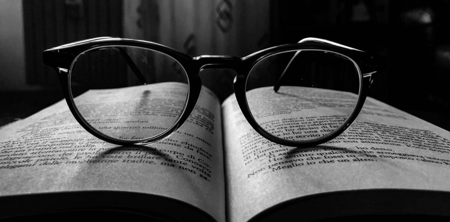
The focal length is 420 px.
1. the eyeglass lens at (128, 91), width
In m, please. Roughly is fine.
0.05m
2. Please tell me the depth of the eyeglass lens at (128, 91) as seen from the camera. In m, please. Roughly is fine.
0.19m
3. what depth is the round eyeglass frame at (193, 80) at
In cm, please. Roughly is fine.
18cm
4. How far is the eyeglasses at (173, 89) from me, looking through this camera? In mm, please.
192mm
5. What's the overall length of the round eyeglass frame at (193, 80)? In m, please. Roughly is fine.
0.14m
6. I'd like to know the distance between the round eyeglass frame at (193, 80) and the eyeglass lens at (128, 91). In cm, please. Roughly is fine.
3cm
